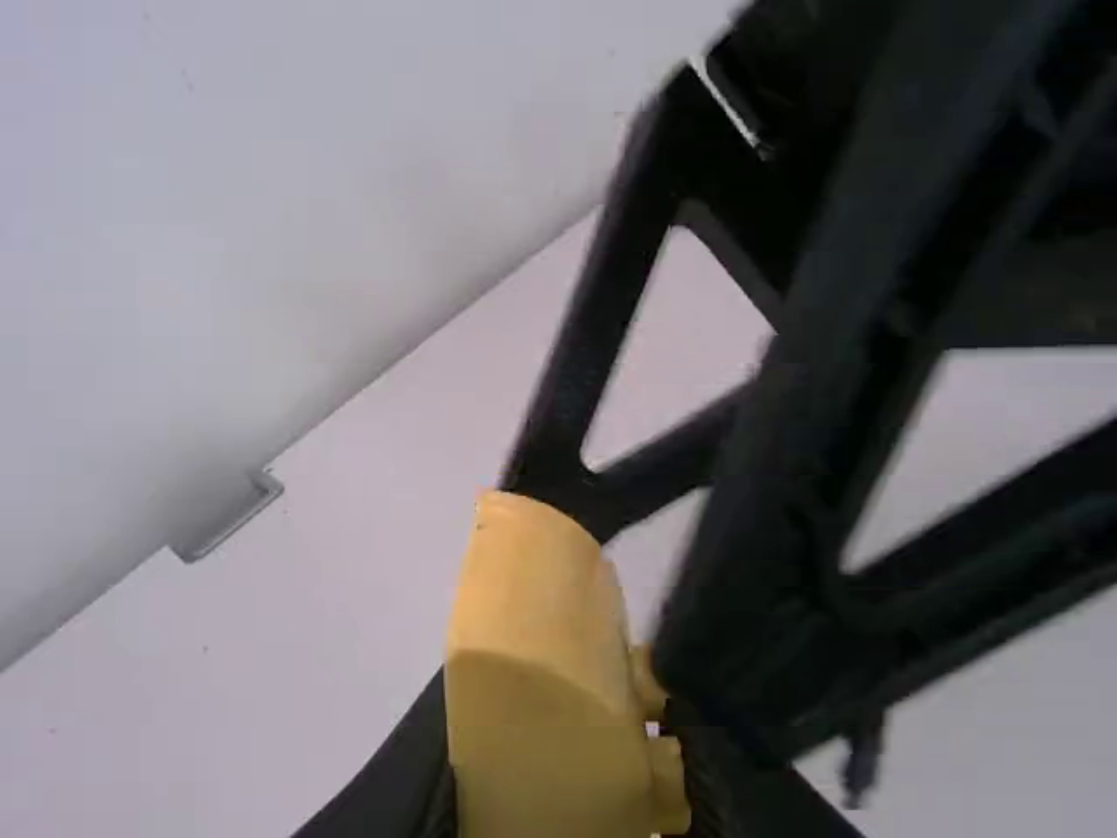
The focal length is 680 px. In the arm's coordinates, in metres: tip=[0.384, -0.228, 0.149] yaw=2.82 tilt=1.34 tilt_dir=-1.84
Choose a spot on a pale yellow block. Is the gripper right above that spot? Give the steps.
Pale yellow block: pixel (543, 683)
Where the gripper would land: (576, 673)
Error right in the image ≈ 0.003 m
Error up in the image ≈ -0.018 m
Image right, in the arm's axes = (cos(yaw), sin(yaw)) = (cos(2.82), sin(2.82)) = (-0.949, 0.316)
Image up, in the arm's axes = (-sin(yaw), cos(yaw)) = (-0.316, -0.949)
Move = error right * image right + error up * image up = 0.003 * (-0.949, 0.316) + (-0.018) * (-0.316, -0.949) = (0.003, 0.018) m
Target = tip + move = (0.384, -0.228) + (0.003, 0.018) = (0.387, -0.210) m
Length of the move = sqrt(0.003^2 + 0.018^2) = 0.018 m
Lined up (within 0.02 m)? 0.018 < 0.02, so yes
